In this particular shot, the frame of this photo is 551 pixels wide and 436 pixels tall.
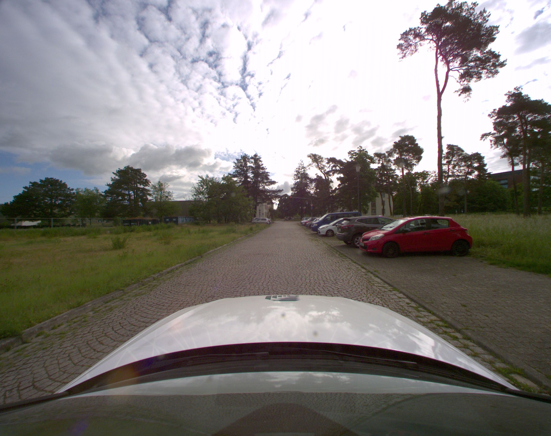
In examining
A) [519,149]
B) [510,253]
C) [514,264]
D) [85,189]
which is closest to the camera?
[514,264]

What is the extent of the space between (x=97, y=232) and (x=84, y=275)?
18.4 m

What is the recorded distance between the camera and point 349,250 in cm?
973

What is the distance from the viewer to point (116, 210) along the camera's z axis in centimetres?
6188

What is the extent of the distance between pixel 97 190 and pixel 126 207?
18132mm

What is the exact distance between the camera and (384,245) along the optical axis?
7.73 metres

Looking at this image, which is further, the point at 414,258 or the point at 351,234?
the point at 351,234

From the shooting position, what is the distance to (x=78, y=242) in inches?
587

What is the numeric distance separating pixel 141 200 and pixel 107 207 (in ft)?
29.2

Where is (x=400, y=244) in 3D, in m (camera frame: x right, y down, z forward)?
(4.52, 1.03, 7.69)

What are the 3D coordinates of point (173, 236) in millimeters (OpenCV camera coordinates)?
(-8260, 1490, 16095)

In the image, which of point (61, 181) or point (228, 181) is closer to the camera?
point (228, 181)

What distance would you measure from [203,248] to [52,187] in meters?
97.1

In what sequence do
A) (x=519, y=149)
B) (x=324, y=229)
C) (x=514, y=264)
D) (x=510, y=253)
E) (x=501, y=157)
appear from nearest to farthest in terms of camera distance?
1. (x=514, y=264)
2. (x=510, y=253)
3. (x=324, y=229)
4. (x=519, y=149)
5. (x=501, y=157)

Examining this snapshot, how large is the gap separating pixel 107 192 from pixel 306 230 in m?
62.1

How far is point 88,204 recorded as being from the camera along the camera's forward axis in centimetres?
6645

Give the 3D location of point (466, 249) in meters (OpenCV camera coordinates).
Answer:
(6.79, 1.18, 7.50)

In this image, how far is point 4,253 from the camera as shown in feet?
34.6

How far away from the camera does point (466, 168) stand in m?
57.6

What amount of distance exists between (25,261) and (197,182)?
3511 cm

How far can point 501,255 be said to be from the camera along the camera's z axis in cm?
668

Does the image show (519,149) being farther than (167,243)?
Yes

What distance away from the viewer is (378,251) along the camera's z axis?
7.74m
